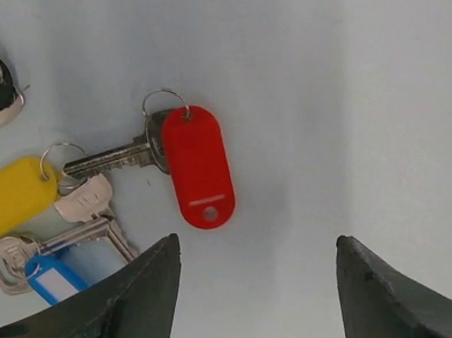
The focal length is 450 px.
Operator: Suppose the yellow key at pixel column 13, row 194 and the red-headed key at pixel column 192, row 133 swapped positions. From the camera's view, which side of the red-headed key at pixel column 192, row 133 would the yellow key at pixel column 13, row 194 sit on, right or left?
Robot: Right.
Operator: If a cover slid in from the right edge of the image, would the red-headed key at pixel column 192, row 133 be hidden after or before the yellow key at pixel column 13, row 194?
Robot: Before.
